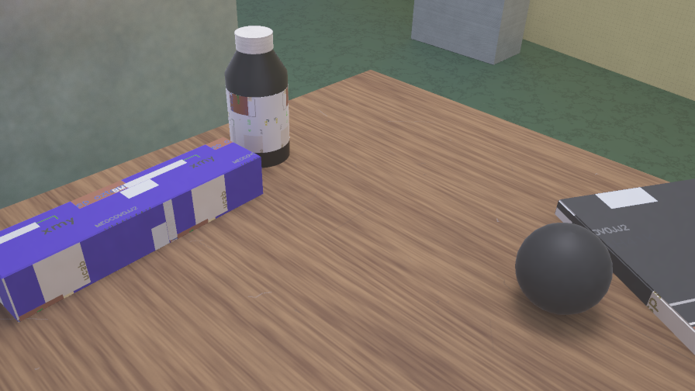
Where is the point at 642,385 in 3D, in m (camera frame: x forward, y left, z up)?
(0.329, -0.164, -0.106)

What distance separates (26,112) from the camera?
709 millimetres

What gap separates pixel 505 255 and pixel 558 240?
3.00 inches

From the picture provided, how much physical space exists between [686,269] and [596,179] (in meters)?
0.135

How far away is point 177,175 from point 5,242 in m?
0.118

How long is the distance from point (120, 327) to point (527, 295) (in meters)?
0.247

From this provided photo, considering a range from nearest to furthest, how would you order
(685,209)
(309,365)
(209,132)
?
(309,365)
(685,209)
(209,132)

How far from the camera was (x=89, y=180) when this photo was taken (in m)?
0.489

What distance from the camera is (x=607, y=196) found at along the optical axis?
465 mm

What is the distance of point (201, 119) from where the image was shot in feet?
2.961

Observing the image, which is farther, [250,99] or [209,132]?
[209,132]

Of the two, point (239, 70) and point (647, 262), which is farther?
point (239, 70)

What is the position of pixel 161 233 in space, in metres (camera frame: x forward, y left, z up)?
(0.413, 0.129, -0.027)

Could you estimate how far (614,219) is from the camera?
43.9 centimetres

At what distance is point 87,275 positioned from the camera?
379 millimetres

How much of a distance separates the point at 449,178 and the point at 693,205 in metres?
0.188

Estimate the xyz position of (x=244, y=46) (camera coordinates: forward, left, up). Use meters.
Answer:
(0.465, 0.081, 0.117)

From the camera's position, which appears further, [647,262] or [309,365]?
[647,262]

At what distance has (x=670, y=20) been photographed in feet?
7.811

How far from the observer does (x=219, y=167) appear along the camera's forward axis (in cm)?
44.3

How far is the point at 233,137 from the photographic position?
19.95 inches

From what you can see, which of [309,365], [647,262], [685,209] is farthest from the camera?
[685,209]

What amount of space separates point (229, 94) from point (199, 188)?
100 millimetres
